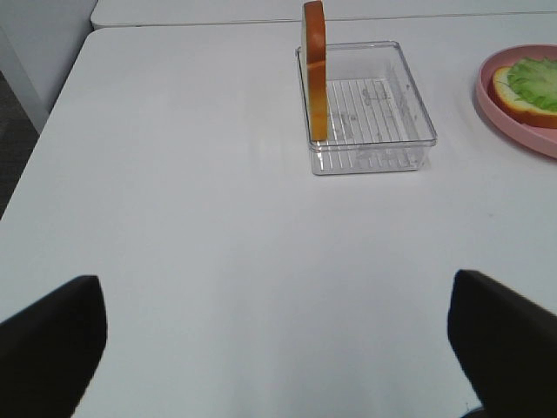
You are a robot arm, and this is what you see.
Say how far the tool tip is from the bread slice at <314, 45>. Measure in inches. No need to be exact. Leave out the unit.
14
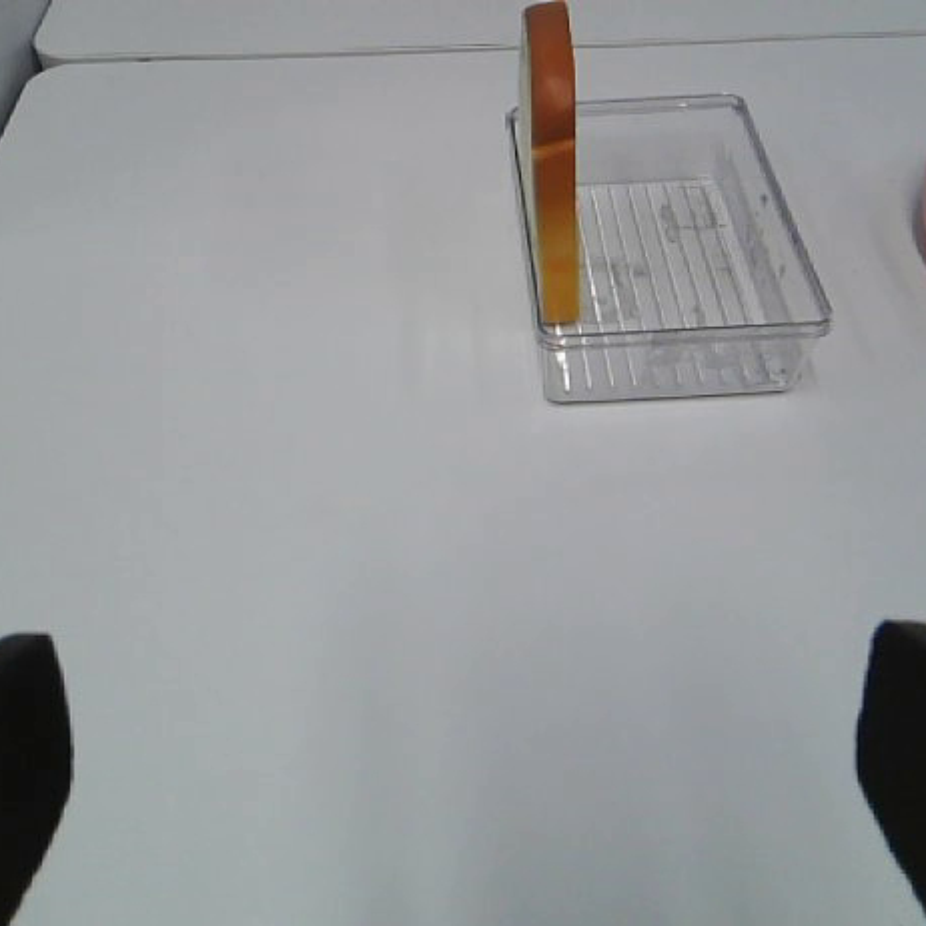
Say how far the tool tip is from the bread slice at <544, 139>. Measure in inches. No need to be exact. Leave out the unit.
14
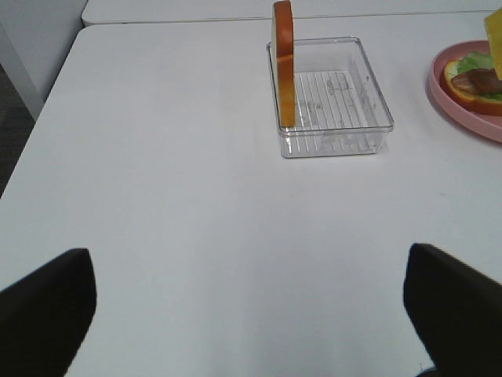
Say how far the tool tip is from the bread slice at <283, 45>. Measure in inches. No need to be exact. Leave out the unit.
14
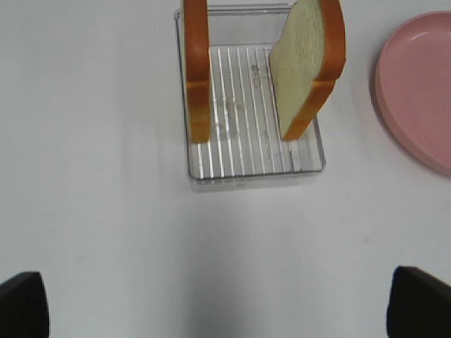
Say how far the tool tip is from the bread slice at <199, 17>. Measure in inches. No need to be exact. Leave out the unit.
11
